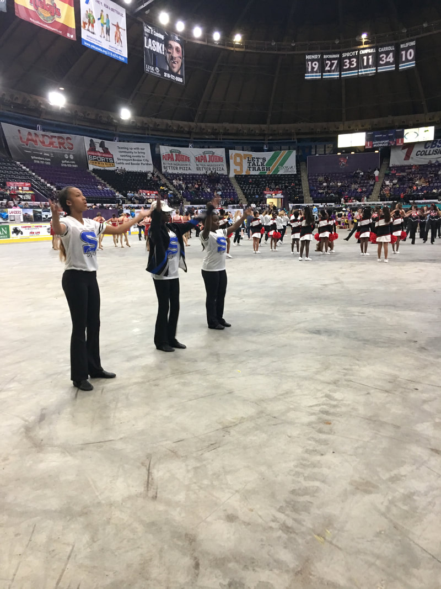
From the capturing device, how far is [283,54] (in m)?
37.2

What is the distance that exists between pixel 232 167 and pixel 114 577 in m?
45.2

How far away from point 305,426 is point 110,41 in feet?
78.5

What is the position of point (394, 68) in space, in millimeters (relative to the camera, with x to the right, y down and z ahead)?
(12580, -16348, 27734)

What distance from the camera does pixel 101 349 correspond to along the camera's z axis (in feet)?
15.0

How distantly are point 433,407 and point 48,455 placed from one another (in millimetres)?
2856

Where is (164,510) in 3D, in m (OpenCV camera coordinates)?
(-0.29, 1.13, 2.00)

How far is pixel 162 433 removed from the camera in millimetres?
2746

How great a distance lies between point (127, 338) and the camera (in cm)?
495

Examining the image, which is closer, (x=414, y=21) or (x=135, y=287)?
(x=135, y=287)

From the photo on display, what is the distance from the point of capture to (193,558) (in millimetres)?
1712

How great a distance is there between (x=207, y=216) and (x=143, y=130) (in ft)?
135

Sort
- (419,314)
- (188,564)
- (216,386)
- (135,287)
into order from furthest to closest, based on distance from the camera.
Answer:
(135,287) > (419,314) > (216,386) > (188,564)

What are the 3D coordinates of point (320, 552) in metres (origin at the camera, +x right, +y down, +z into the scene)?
(0.45, 1.16, 1.73)

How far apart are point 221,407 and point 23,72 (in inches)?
1457

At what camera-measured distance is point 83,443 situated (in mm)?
2646

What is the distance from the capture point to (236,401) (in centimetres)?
319

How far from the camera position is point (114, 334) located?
5.11m

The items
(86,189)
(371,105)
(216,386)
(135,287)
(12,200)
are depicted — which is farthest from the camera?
(371,105)

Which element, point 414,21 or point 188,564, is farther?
point 414,21

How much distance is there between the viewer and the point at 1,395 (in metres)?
3.40

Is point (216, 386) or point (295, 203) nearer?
point (216, 386)

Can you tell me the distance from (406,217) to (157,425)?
2178cm
